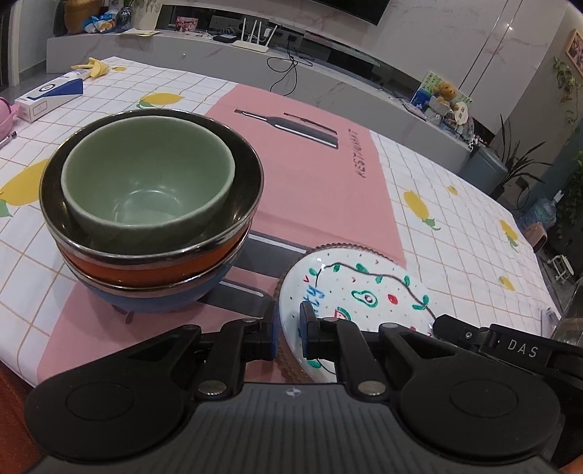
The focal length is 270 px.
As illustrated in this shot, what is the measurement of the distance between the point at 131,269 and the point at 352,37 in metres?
1.69

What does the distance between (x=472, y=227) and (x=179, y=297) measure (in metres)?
0.48

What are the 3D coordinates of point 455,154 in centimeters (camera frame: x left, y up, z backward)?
(-101.4, 55.1, -140.7)

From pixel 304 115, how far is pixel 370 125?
1.12m

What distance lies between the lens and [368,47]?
49.07 inches

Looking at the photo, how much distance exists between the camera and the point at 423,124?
1.32 m

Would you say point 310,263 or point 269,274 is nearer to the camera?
point 310,263

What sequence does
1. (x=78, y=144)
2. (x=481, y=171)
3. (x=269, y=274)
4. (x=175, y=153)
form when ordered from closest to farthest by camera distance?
(x=78, y=144)
(x=175, y=153)
(x=269, y=274)
(x=481, y=171)

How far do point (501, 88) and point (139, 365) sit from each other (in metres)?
2.14

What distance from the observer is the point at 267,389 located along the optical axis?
0.196ft

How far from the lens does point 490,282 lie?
0.33m

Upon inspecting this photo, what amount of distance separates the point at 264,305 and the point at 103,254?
13.2 cm

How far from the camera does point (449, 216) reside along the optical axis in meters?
0.40

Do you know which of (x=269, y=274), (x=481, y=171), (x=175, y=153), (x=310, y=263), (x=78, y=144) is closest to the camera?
(x=78, y=144)

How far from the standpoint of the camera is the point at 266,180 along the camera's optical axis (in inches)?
11.53

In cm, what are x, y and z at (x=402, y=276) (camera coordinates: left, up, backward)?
(-9.2, -2.7, -21.4)

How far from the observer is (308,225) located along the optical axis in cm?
26.9

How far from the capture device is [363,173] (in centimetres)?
38.1

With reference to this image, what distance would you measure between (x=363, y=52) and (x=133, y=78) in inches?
55.62

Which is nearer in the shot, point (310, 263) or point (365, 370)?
point (365, 370)

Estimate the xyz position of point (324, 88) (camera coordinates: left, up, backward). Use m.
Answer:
(-0.172, 0.816, -1.261)

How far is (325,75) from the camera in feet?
3.97

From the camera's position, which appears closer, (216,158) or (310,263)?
(216,158)
